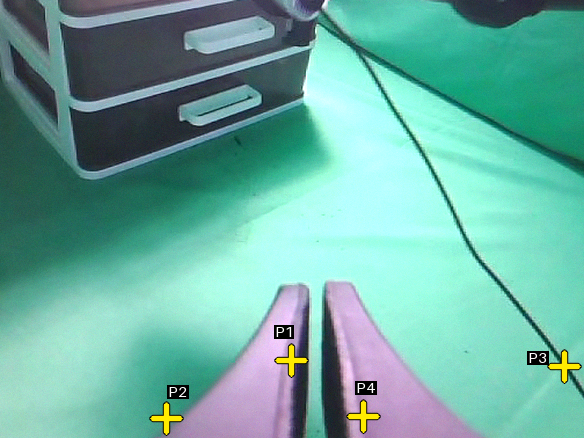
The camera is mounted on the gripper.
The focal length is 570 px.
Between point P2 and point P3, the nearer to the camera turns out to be point P2.
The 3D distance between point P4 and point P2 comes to 43.4 centimeters.
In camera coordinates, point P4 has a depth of 7.3 centimeters.
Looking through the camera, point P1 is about 8.7 centimeters away.
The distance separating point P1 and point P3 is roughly 56.1 centimeters.
